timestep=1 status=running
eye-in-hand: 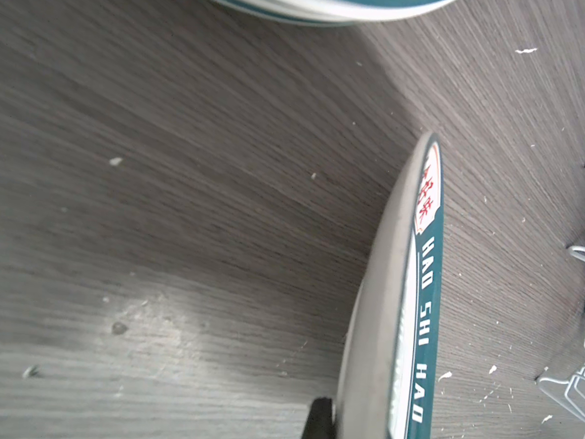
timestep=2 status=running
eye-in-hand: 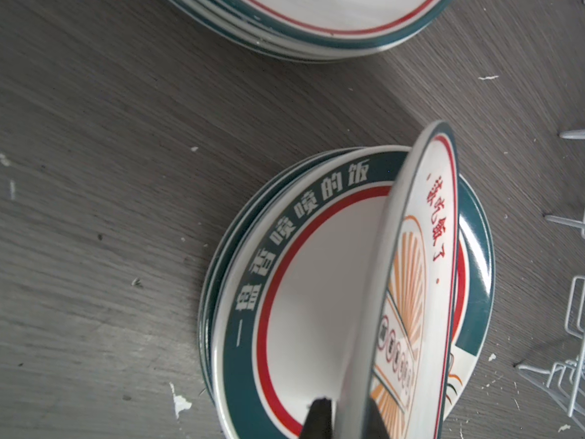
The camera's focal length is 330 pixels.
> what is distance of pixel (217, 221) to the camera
0.177 m.
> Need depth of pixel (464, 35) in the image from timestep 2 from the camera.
It's 0.224 m away.
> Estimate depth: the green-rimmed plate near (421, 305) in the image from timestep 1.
Approximately 0.163 m.
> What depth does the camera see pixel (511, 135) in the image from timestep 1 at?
Looks like 0.194 m.
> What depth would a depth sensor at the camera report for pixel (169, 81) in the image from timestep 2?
Somewhere near 0.161 m.
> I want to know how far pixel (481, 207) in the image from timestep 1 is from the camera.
Roughly 0.198 m.
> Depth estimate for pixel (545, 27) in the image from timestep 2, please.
The depth is 0.257 m.
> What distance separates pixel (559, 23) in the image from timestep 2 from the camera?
I'd estimate 0.264 m.
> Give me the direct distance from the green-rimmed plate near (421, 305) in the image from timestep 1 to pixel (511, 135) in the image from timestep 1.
Roughly 0.121 m in a straight line.
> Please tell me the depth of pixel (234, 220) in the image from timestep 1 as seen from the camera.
0.126 m.
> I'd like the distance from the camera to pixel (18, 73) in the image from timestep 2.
0.142 m from the camera.
